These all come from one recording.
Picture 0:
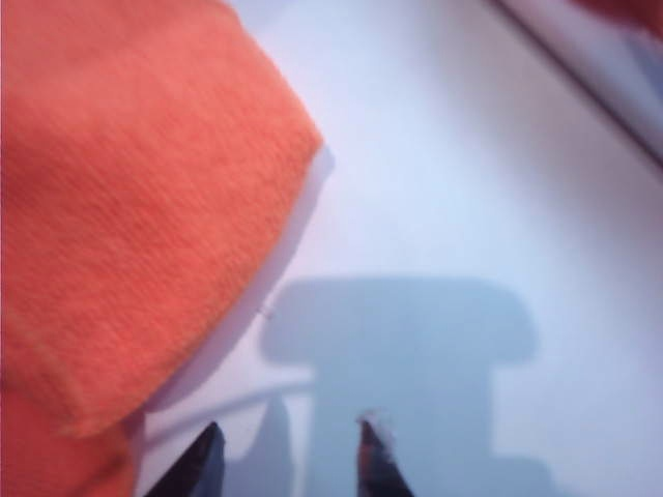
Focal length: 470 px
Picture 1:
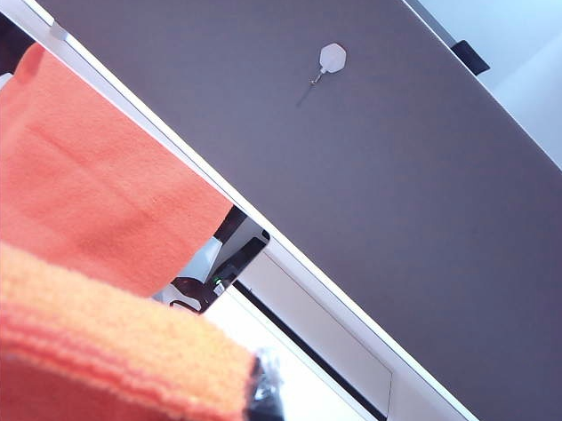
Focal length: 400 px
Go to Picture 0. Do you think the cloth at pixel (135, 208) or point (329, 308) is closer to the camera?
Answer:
The cloth at pixel (135, 208).
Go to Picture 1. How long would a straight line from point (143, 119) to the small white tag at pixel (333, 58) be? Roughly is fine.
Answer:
0.29 m.
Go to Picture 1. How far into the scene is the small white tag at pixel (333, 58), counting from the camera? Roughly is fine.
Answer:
0.47 m.
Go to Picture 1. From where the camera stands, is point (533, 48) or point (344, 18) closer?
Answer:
Point (344, 18).
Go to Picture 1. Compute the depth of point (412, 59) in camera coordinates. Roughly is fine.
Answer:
0.44 m.
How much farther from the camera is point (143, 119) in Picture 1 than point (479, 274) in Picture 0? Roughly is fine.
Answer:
0.43 m.
